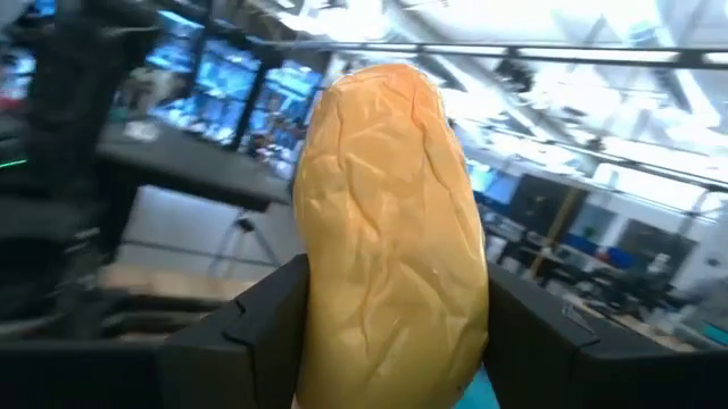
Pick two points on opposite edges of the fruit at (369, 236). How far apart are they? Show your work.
Real span ≈ 4.6 cm
Opposite edges: (302, 236), (484, 236)
Span in the image = 484 − 302 = 182 px
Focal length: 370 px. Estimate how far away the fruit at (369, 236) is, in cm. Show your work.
Depth = focal length × real span ÷ span in the image = 370 × 4.6 ÷ 182 = 9.4 cm
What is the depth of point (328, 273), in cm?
8.7
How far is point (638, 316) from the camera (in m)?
2.46
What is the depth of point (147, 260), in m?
2.15
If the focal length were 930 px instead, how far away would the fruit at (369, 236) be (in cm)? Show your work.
Depth = focal length × real span ÷ span in the image = 930 × 4.6 ÷ 182 = 23.5 cm
